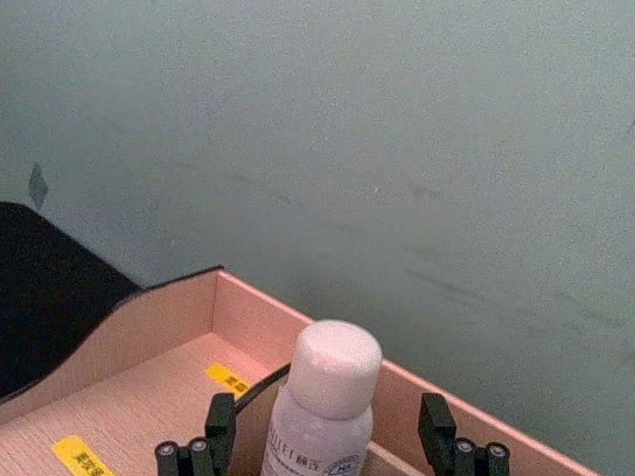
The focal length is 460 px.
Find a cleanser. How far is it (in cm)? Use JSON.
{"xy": [327, 415], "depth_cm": 17.8}
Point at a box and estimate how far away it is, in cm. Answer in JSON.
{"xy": [112, 415], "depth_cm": 26.9}
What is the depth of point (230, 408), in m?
0.150
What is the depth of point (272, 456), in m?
0.197
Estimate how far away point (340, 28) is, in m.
0.331
